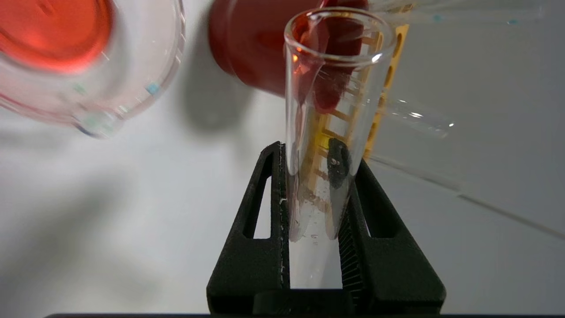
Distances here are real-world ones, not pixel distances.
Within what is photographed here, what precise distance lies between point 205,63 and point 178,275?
0.653ft

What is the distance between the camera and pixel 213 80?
223mm

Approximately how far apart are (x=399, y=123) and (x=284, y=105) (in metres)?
0.266

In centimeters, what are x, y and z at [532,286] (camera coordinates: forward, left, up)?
(43.1, -37.6, -18.8)

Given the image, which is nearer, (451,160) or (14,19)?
(14,19)

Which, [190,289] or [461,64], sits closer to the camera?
[190,289]

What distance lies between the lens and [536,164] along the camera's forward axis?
1.289ft

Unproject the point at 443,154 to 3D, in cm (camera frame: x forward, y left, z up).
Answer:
(46.1, -25.6, 1.3)

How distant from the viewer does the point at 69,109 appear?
15.2 centimetres

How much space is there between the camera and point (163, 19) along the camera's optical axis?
0.569 feet

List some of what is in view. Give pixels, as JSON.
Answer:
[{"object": "clear glass tube", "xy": [329, 111]}]

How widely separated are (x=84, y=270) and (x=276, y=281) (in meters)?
0.190

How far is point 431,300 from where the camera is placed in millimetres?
62

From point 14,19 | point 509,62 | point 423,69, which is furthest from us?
point 423,69

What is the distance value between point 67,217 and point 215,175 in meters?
0.118

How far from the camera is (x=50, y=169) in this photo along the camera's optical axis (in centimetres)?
15.5

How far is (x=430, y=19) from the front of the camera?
1.407 feet

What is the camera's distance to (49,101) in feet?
0.471
